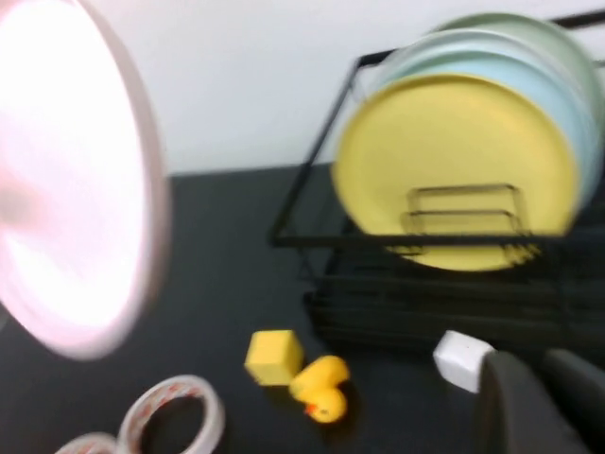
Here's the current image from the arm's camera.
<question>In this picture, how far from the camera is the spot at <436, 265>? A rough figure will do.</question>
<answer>~518 mm</answer>
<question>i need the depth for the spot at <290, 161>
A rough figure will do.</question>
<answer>~832 mm</answer>
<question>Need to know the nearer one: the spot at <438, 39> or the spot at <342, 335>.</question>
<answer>The spot at <438, 39></answer>
